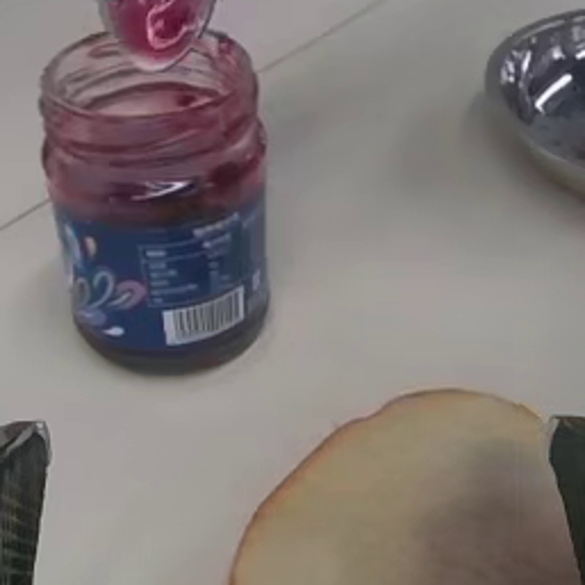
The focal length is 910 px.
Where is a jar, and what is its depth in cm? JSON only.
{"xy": [153, 155], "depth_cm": 20.2}
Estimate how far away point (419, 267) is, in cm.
28.1
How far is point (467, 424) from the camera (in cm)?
21.7
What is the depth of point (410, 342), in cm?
25.7
